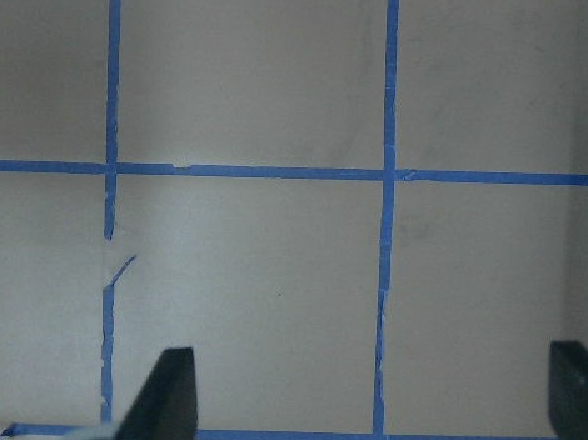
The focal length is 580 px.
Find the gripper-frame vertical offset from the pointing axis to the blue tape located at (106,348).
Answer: 155 millimetres down.
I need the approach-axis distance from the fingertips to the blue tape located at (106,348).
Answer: About 347 millimetres.
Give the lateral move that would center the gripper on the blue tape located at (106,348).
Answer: 210 millimetres left.
